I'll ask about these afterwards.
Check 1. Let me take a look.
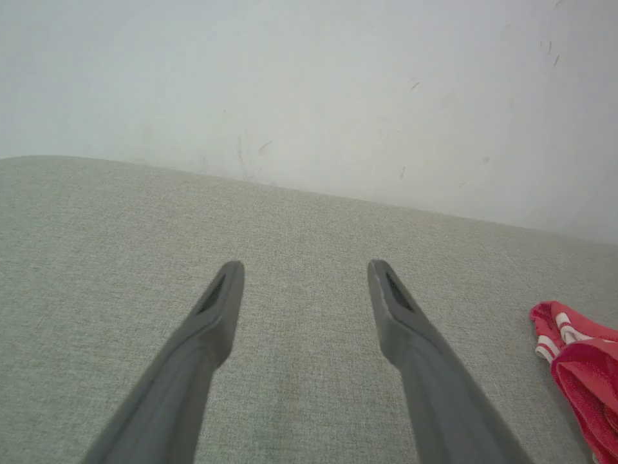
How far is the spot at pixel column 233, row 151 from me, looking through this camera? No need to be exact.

50 centimetres

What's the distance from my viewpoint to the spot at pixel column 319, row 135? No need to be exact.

47 centimetres

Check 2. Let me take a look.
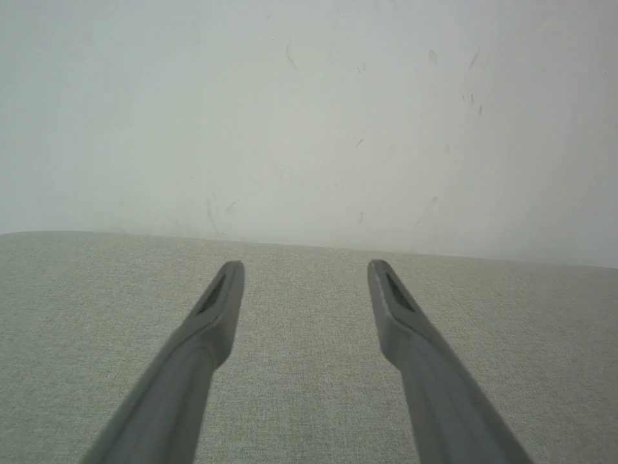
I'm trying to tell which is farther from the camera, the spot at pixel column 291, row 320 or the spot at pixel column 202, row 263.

The spot at pixel column 202, row 263

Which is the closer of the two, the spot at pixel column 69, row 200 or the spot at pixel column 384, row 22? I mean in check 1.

The spot at pixel column 69, row 200

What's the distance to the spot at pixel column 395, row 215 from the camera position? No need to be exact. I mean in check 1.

38 centimetres

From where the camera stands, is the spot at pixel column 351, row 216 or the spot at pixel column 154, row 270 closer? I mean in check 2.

The spot at pixel column 154, row 270

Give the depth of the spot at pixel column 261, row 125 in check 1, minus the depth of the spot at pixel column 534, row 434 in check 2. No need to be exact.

26 centimetres

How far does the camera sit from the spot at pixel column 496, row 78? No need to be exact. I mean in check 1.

42 centimetres

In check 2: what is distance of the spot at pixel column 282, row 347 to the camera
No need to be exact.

26 centimetres

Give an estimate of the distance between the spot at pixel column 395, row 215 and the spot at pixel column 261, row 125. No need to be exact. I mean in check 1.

24 centimetres

